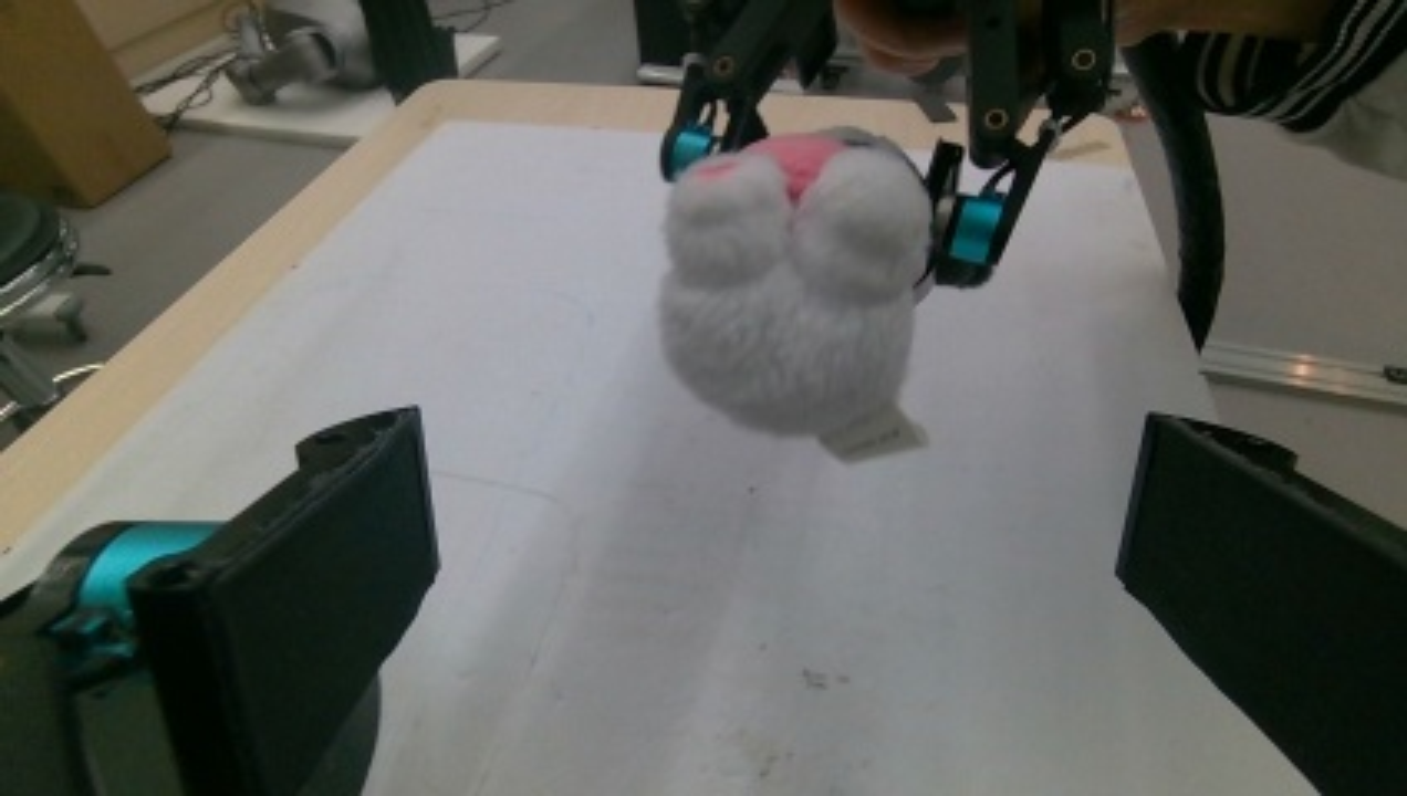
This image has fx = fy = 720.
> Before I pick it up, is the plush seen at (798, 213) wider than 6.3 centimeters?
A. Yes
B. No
B
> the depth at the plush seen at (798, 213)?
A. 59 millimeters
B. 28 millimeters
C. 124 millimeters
C
